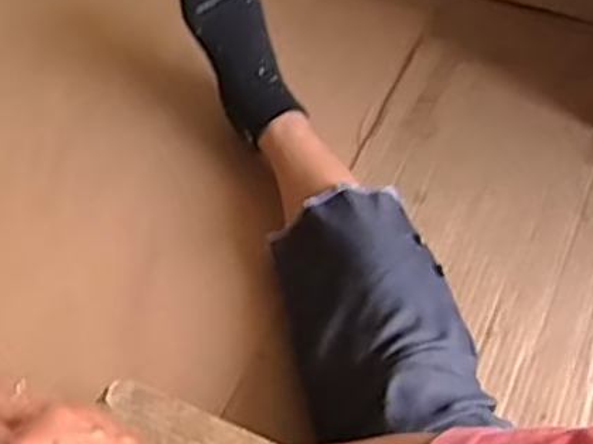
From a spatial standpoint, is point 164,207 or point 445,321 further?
point 164,207

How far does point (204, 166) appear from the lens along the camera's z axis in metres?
0.830

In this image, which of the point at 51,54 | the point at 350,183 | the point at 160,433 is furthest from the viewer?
the point at 51,54

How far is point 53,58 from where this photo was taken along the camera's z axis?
90.5 centimetres

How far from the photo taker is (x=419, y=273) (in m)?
0.678

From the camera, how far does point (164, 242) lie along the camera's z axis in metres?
0.800

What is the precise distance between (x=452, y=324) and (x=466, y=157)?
23.2 centimetres

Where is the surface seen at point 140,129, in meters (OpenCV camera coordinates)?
(-0.165, -0.098, 0.858)

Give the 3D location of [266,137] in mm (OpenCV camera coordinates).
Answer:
(-28, -79, 767)

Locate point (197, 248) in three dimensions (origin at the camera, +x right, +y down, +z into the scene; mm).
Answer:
(-98, 26, 795)

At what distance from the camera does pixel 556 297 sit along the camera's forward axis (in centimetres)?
74.7

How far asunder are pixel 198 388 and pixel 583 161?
450 millimetres

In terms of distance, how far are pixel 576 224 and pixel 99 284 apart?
469mm

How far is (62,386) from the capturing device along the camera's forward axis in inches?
28.18

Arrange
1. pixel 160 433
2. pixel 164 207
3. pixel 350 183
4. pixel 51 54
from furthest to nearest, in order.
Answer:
1. pixel 51 54
2. pixel 164 207
3. pixel 350 183
4. pixel 160 433

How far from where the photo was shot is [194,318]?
29.79 inches

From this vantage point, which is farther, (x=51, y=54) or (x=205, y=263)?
(x=51, y=54)

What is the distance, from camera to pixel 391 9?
922 mm

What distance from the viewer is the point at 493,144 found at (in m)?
0.835

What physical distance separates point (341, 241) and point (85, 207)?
286 millimetres

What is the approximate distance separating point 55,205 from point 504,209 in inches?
17.73

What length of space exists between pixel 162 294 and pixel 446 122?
344 mm

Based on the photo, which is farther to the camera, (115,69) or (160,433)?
(115,69)
